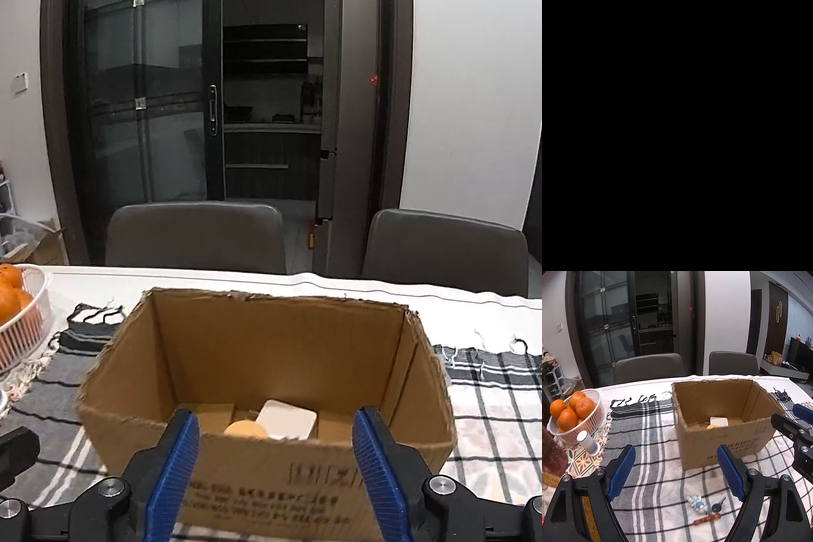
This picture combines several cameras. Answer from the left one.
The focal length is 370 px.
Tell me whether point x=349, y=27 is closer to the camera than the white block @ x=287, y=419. no
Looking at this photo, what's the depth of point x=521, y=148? 117.8 cm
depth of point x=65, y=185 155.4 cm
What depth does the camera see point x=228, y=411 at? 35.8 cm
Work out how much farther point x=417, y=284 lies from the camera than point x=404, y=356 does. 33.8 cm
